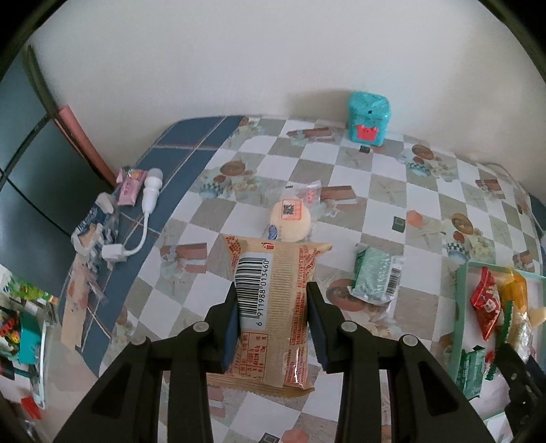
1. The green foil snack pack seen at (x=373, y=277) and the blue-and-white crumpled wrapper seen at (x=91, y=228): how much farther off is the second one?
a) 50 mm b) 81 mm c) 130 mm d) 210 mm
c)
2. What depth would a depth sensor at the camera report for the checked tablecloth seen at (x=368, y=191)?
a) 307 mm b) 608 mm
a)
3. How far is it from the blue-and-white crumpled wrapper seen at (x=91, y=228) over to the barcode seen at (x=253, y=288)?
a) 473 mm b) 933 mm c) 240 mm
a)
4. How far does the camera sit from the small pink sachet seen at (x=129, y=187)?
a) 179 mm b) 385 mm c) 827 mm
b)
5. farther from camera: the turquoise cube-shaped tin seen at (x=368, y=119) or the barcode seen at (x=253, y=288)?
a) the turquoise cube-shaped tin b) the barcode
a)
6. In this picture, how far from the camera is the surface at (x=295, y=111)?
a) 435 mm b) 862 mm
a)
